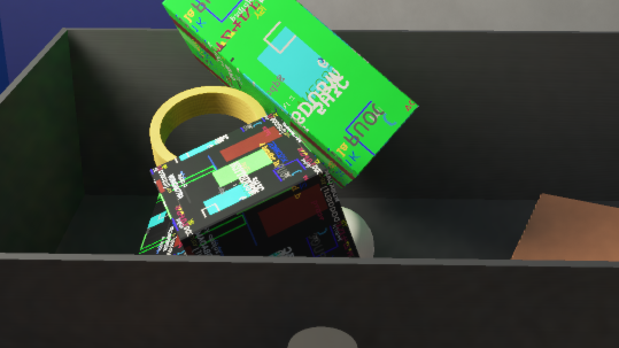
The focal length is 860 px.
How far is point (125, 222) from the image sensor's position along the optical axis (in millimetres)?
786

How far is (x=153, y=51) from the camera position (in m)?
0.772

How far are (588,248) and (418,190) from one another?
0.221 meters

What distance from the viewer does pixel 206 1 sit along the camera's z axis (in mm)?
580

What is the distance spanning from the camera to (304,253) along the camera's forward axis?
484 mm

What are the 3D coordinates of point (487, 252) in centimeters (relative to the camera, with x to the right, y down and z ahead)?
(15.4, 6.7, 74.9)

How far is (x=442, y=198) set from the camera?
2.749 ft

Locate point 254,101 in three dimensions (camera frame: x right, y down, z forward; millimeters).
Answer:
(-43, -57, 673)

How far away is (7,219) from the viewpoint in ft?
2.012

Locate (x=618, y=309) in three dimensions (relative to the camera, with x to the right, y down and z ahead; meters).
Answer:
(0.149, 0.065, 0.421)

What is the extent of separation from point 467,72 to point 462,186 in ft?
0.379

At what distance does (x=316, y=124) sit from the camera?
576 mm

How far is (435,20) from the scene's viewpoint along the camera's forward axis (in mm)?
1071

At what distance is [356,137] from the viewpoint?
576 millimetres
